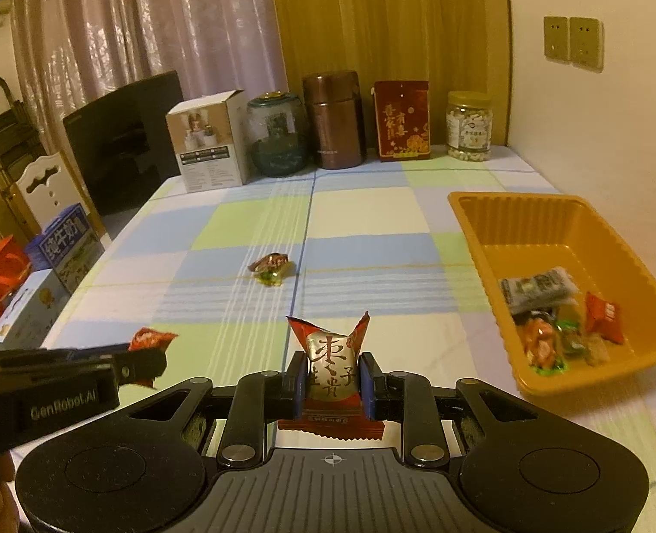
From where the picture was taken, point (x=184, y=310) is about 361 mm away.
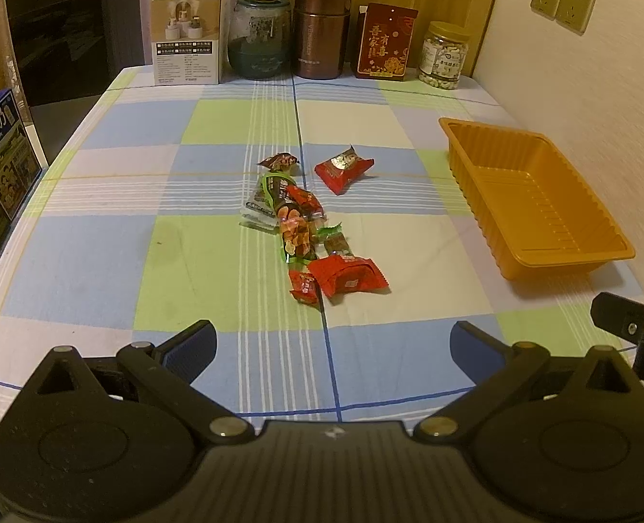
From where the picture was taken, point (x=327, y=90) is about 630 mm away.
